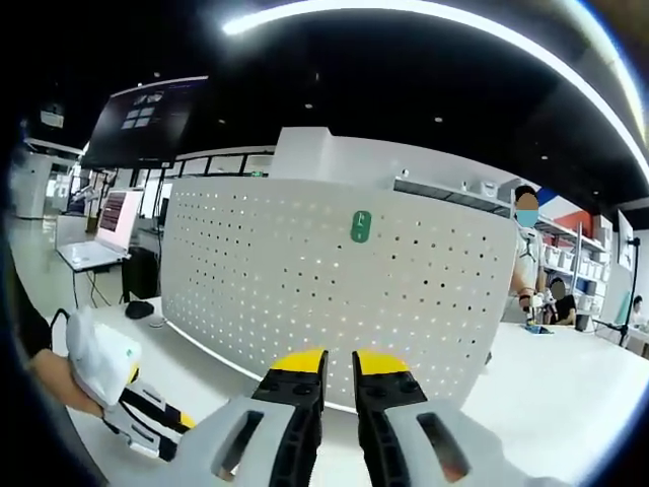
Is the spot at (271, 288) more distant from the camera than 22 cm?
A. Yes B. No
A

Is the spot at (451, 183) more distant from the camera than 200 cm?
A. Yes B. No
A

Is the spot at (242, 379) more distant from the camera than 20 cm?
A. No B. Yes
B

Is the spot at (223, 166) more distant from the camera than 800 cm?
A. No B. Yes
A

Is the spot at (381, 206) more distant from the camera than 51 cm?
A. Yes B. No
B

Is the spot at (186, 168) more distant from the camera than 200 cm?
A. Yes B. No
A

